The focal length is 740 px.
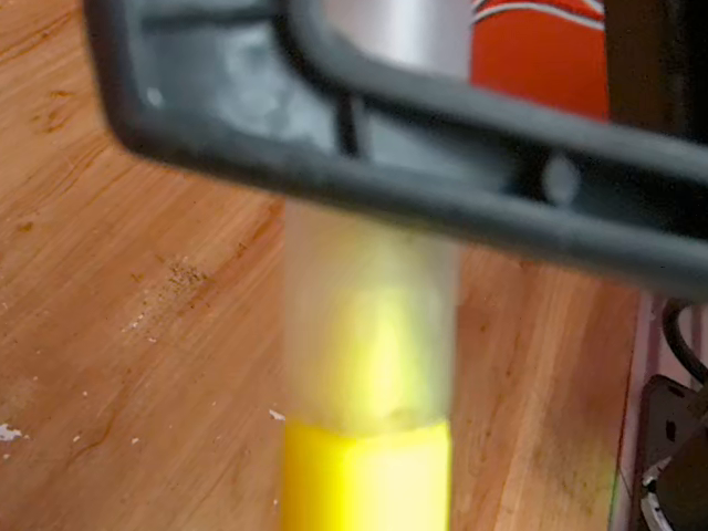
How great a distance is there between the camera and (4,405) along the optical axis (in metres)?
0.36

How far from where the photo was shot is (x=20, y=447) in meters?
0.34

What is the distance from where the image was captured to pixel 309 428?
0.06m

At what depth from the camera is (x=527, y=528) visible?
389 millimetres

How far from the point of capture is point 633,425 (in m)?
0.46

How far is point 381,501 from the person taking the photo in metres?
0.06

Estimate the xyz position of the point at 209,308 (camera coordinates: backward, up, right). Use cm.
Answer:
(-43.7, -2.3, -8.5)

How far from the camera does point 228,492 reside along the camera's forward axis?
0.36 metres

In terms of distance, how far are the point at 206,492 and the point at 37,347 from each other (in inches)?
4.60

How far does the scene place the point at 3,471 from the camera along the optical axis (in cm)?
33.5

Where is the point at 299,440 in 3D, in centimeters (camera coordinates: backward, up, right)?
(-6.3, -1.4, -0.5)

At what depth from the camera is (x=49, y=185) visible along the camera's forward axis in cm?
47.3

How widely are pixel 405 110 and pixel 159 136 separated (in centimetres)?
1.8

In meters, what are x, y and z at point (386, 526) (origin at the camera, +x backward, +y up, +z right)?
(-0.061, -0.020, 0.003)

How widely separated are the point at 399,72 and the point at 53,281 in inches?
15.87

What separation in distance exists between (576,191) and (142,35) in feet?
0.11
